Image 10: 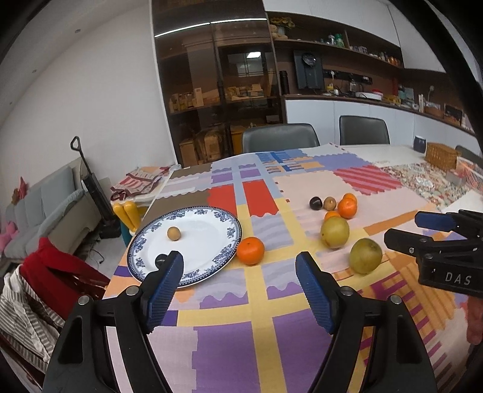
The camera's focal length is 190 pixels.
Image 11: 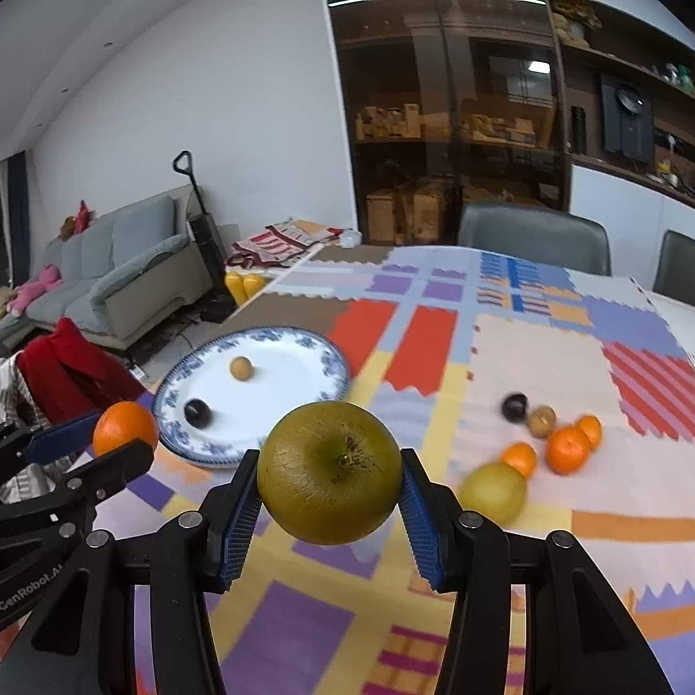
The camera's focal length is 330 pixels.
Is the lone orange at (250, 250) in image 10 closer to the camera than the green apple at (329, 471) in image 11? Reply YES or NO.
NO.
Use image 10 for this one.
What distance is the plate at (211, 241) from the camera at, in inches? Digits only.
12.5
